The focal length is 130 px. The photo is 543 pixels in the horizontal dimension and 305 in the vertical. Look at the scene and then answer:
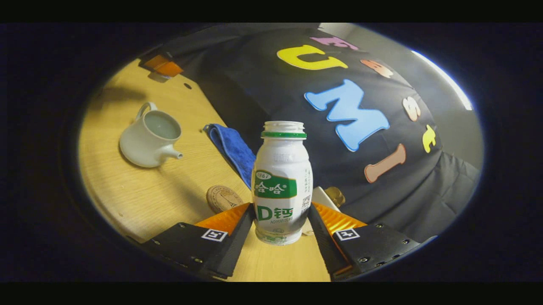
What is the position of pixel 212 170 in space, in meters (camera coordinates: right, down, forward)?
(-0.121, 0.017, 0.241)

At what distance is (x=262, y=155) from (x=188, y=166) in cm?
15.6

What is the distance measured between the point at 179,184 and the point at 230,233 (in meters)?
0.124

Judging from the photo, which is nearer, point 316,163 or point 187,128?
point 187,128

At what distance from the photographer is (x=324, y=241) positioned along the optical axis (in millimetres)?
73

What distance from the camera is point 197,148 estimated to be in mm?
244

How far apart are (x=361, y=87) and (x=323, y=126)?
37.3 centimetres

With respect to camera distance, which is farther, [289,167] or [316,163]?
[316,163]

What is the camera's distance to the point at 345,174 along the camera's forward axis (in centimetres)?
51.4

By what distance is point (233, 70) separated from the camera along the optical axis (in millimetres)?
459

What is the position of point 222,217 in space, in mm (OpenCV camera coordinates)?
(-47, 59, 105)

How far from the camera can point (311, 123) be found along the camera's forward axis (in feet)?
1.604

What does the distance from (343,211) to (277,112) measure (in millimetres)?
649

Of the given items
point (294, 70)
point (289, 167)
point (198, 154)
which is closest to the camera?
point (289, 167)

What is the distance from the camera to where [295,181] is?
4.16 inches

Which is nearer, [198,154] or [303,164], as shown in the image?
[303,164]

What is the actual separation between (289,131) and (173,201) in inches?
6.44

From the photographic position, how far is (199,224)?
0.083 m

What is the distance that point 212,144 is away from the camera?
1.018ft

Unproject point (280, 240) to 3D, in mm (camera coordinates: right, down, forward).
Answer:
(10, 102, 121)

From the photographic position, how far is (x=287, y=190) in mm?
106

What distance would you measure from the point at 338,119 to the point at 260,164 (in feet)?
1.681

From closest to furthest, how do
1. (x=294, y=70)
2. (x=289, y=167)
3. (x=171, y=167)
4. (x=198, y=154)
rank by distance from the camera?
(x=289, y=167)
(x=171, y=167)
(x=198, y=154)
(x=294, y=70)
